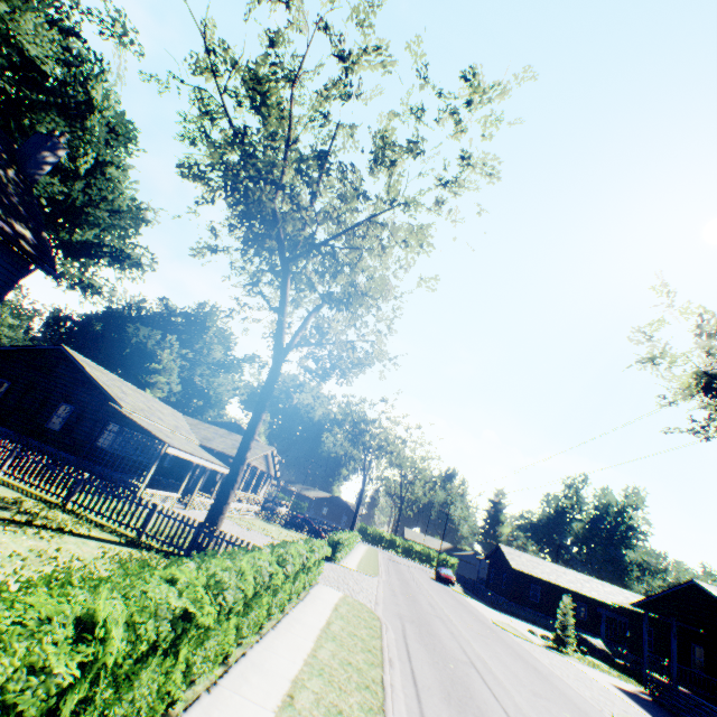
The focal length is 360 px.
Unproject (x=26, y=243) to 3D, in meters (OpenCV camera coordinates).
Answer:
(-9.74, -3.37, 10.52)

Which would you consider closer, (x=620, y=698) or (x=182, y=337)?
(x=620, y=698)

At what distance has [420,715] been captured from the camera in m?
8.03

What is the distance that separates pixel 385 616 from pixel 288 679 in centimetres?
1036

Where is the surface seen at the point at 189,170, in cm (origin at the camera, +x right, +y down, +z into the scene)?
(-980, -1091, 2084)

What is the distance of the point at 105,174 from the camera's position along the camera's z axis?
39438 mm

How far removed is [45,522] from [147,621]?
1107 cm

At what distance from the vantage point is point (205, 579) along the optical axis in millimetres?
5555

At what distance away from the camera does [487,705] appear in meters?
10.1

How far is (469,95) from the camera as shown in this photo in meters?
13.7

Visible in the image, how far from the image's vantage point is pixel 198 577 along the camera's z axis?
5414 mm

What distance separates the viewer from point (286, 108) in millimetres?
15734

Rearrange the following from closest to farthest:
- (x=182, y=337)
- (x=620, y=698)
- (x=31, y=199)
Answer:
(x=31, y=199) → (x=620, y=698) → (x=182, y=337)

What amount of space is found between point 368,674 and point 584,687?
1506 centimetres

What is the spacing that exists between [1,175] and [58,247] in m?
41.7

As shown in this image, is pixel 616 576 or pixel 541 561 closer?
pixel 541 561

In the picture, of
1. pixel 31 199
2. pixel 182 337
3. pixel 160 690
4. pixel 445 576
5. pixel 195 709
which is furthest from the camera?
pixel 182 337

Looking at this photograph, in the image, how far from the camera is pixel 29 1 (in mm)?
26453

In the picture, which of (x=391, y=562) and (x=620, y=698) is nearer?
(x=620, y=698)

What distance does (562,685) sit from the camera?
618 inches

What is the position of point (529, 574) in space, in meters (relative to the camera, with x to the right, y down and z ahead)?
(19.17, 24.19, 40.22)

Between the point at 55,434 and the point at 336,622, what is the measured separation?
1977 cm

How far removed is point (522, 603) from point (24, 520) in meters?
46.7
